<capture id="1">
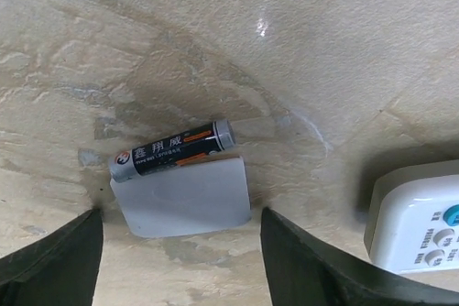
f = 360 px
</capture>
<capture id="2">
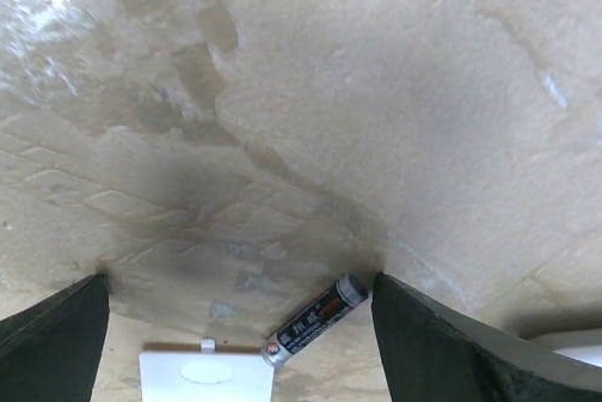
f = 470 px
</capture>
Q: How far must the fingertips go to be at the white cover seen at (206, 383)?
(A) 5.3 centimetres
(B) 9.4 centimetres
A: A
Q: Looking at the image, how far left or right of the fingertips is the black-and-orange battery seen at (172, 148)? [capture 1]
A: Left 0.2 centimetres
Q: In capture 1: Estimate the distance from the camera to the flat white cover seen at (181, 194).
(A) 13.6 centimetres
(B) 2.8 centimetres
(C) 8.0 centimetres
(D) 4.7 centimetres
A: A
